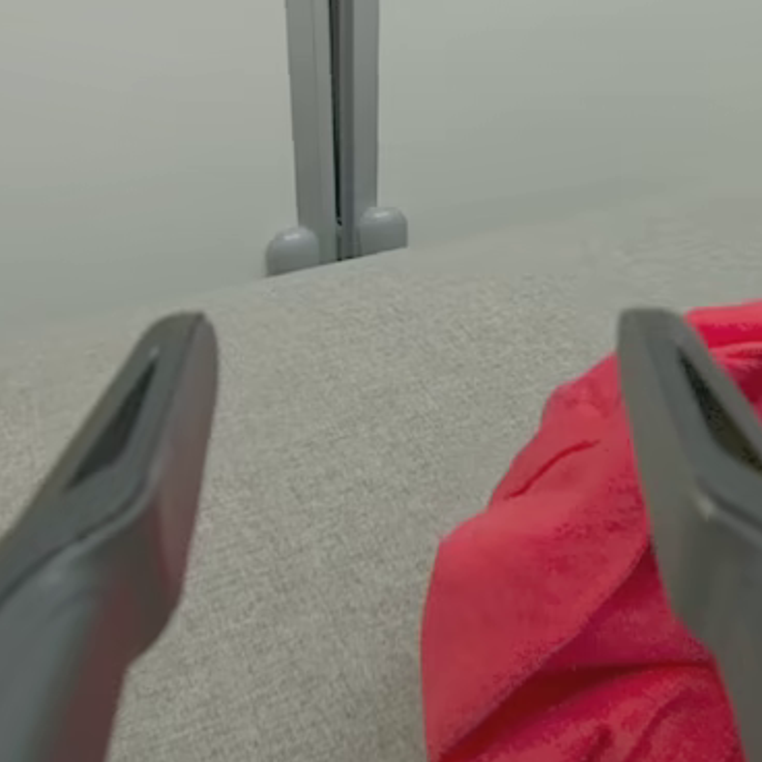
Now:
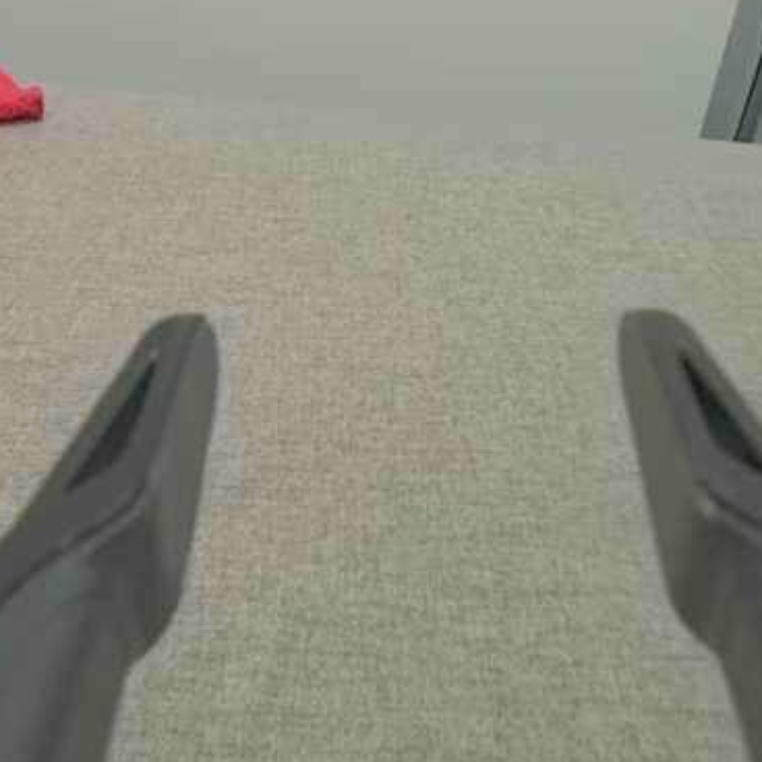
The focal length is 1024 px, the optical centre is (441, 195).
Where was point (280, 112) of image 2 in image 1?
out of view
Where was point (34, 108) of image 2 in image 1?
out of view
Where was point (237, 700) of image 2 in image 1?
out of view
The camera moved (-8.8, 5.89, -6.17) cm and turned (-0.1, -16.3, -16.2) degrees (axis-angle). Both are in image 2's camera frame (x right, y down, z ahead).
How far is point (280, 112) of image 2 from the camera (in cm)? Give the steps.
In image 1: out of view, so can't triangulate
Estimated depth ~ 43.3 cm
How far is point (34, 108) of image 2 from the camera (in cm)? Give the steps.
In image 1: out of view, so can't triangulate
Estimated depth ~ 39.8 cm
